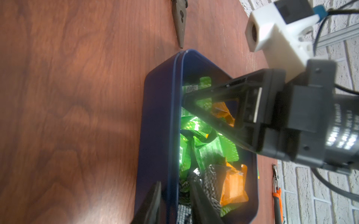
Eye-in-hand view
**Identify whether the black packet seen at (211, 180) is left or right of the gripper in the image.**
Confirmed: right.

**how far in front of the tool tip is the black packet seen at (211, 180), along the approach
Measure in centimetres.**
Looks like 4.9 centimetres.

